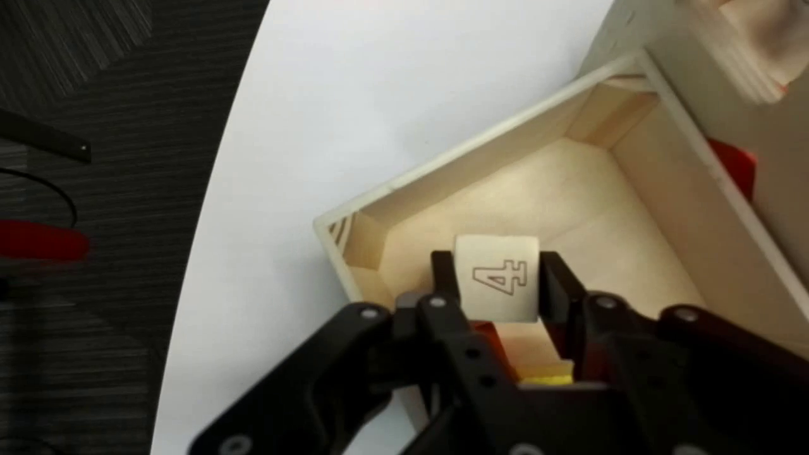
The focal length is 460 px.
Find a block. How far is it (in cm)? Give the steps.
Pixel: (497, 278)
Endpoints: (494, 321), (496, 235)
Span in the image = √((496 - 494)² + (321 - 235)²) = 86 px
True span ≈ 3.0 cm
Depth = focal length × true span / span in the image = 460 × 3.0 / 86 = 16.0 cm
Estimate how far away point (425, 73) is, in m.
0.241
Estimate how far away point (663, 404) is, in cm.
8.1
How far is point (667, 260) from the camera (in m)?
0.211
